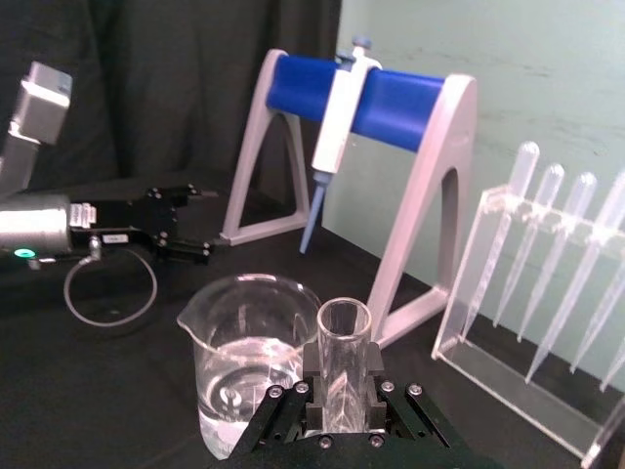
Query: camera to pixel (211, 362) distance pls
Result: It's 23.4 centimetres away.
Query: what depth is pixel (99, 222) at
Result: Approximately 36.4 centimetres.
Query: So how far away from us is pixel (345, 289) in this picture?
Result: Depth: 51.2 centimetres.
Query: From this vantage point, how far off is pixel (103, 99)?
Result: It's 69.3 centimetres away.
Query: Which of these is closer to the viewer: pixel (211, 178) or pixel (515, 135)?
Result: Pixel (515, 135) is closest.
